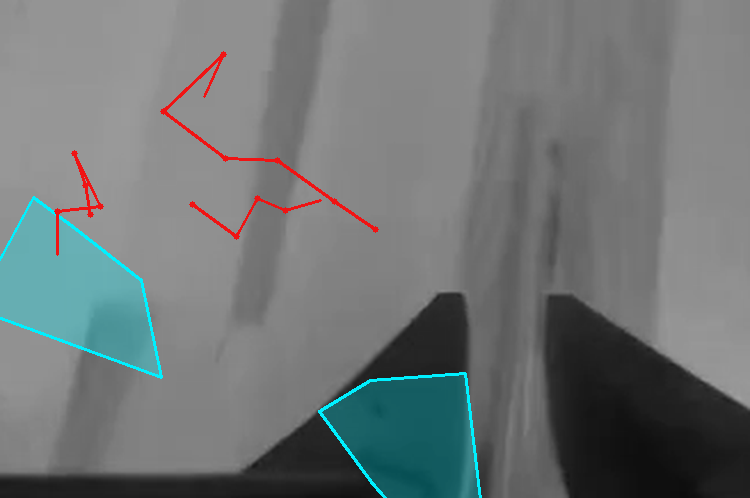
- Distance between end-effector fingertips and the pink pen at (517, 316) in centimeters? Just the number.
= 6.4
